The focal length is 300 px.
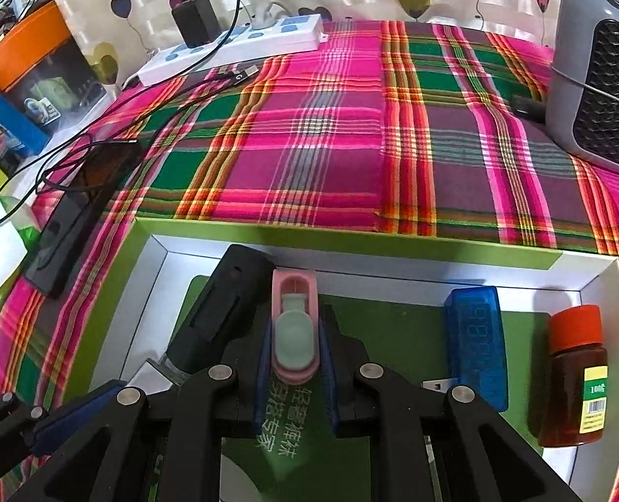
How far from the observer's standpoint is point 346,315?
0.13 metres

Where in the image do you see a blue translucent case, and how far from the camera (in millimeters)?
[477, 331], 100 millimeters

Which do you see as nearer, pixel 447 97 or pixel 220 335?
pixel 220 335

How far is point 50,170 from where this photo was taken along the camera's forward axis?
0.28 meters

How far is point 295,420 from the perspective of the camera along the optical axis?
0.11 m

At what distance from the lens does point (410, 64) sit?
23.2 cm

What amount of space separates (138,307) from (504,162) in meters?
0.23

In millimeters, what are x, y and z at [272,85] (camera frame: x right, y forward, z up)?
(-31, 240, 149)

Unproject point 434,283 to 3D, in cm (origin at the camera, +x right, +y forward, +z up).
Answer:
(5.6, 12.6, -1.5)

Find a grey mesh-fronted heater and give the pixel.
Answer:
(611, 82)

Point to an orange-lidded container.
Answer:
(25, 43)

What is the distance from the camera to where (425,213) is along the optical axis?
0.15 meters

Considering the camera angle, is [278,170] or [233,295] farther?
[278,170]

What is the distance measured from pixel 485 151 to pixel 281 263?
14.7 cm

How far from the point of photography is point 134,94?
325 millimetres

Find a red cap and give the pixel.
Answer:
(576, 329)

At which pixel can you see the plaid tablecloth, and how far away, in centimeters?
(318, 146), 18.8 centimeters

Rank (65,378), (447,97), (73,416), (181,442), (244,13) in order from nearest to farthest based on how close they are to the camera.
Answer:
(181,442)
(73,416)
(65,378)
(447,97)
(244,13)

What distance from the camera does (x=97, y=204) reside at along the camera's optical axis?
0.20m

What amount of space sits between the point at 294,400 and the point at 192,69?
372mm

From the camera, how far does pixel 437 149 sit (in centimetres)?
16.9

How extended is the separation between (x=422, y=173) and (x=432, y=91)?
0.10 metres
